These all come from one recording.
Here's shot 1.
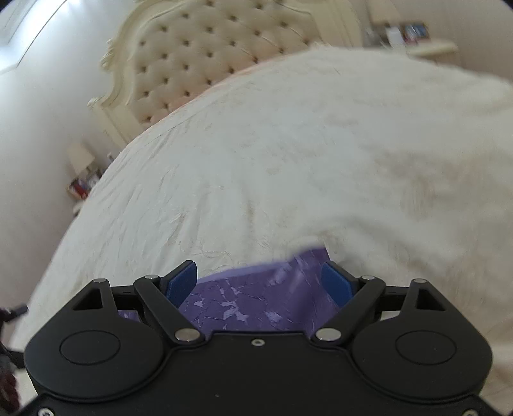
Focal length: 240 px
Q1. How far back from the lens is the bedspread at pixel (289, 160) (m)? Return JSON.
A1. {"answer_m": 0.438}

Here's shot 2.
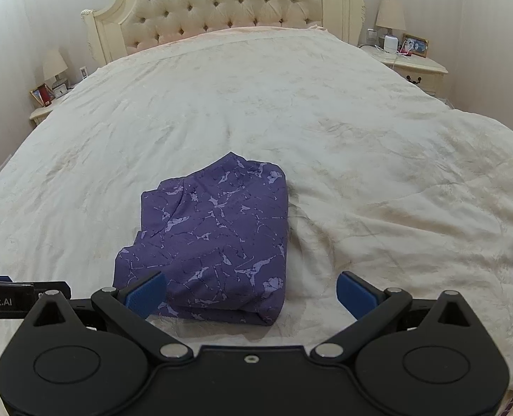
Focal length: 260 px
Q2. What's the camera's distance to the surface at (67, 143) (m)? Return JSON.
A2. {"answer_m": 0.722}

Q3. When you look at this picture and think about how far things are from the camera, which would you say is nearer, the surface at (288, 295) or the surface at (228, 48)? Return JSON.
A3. {"answer": "surface at (288, 295)"}

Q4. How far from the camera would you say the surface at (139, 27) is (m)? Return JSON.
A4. {"answer_m": 1.277}

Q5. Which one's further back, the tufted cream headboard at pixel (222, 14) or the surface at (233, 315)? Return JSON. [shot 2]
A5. {"answer": "tufted cream headboard at pixel (222, 14)"}

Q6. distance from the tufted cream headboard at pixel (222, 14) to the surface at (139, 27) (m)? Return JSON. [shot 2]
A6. {"answer_m": 0.543}

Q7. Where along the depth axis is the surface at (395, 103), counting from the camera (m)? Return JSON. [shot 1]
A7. {"answer_m": 0.384}

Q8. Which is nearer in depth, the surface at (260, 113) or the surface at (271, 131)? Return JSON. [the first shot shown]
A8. {"answer": "surface at (271, 131)"}

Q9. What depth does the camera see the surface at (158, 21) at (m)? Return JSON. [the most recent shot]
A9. {"answer_m": 1.268}

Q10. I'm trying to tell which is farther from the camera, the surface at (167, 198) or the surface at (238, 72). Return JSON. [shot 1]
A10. {"answer": "surface at (238, 72)"}

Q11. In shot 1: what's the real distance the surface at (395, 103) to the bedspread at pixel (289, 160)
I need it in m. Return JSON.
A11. {"answer_m": 0.256}

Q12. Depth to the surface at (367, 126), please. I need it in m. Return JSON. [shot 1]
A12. {"answer_m": 0.380}

